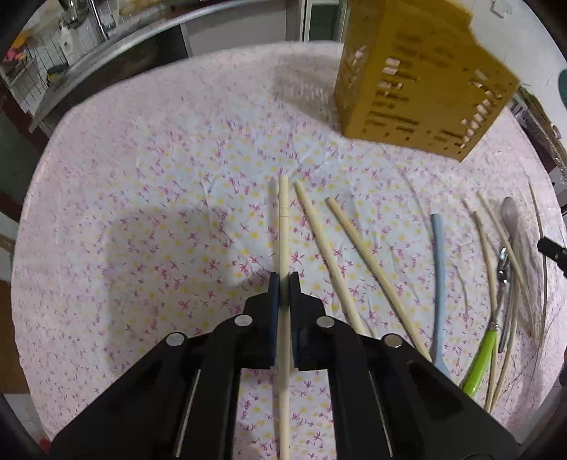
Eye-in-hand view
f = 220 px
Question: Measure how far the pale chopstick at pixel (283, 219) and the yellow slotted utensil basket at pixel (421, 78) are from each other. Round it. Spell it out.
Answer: fifteen centimetres

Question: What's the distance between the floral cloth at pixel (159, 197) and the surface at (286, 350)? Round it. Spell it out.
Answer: fourteen centimetres

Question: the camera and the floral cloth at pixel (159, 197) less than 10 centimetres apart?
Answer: no

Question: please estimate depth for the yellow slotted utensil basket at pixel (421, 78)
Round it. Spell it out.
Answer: eleven centimetres

